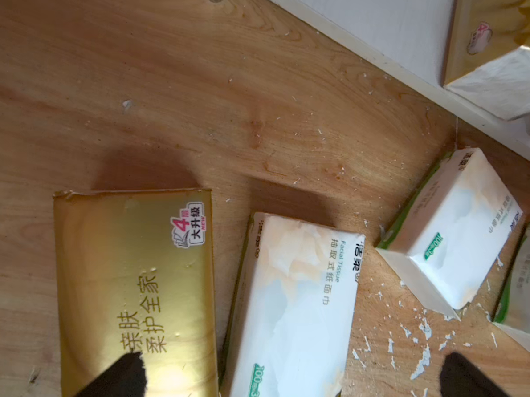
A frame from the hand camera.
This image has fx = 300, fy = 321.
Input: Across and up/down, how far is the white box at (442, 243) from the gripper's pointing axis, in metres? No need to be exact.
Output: 0.14 right, 0.07 down
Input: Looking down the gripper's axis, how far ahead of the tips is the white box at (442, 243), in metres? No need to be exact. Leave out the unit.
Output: 0.16
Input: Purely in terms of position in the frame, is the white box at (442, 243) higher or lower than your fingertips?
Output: higher
